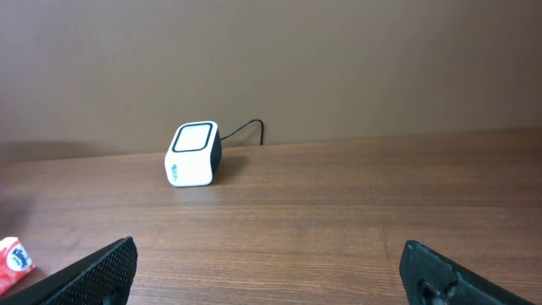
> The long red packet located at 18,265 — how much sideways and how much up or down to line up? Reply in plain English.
32.3 centimeters to the left and 20.8 centimeters down to line up with the long red packet located at 18,265.
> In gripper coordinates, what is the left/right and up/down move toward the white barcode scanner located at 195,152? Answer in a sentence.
The gripper should go 13.7 centimeters to the left and 14.0 centimeters down.
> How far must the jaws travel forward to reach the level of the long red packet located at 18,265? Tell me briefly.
Roughly 18.4 centimeters.
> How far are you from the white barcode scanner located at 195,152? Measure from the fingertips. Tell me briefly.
My estimate: 43.1 centimeters.
